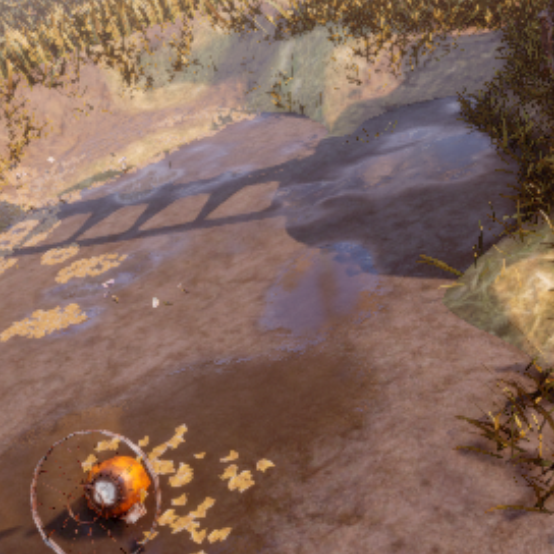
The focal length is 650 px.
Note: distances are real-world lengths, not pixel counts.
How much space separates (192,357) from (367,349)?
6.28ft

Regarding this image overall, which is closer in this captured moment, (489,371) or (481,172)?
(489,371)

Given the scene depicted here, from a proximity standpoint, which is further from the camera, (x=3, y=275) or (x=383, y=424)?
(x=3, y=275)

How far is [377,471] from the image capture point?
474cm

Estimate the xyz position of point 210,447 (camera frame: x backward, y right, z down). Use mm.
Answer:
(-5532, -562, 1469)

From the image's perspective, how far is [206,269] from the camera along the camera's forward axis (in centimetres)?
859

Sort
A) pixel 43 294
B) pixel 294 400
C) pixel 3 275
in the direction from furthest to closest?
pixel 3 275
pixel 43 294
pixel 294 400

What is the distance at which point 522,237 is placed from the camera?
249 inches

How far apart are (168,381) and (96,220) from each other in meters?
5.80

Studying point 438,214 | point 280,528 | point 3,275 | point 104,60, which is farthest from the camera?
point 104,60

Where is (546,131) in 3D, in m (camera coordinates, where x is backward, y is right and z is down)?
(-8.81, 3.64, -1.94)

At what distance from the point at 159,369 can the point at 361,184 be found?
14.2ft

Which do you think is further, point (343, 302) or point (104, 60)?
point (104, 60)

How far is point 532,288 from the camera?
572cm

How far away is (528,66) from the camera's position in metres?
10.2

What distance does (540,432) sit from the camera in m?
4.60

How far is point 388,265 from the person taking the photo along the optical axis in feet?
23.9

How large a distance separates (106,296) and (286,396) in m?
3.51

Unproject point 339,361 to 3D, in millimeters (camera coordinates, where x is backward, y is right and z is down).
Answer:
(-6039, 587, 801)

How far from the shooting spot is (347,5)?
14510 mm

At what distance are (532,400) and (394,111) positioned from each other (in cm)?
829

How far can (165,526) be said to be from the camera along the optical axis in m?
4.90

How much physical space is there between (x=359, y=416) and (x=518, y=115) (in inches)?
230
